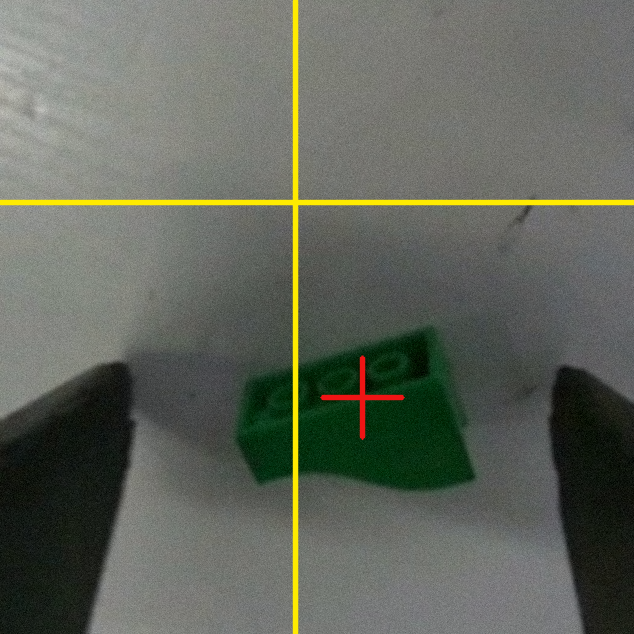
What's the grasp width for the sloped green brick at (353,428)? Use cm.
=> 2.1 cm.
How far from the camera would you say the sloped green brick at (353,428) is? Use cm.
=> 13.9 cm.
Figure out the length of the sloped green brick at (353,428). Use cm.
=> 3.3 cm.
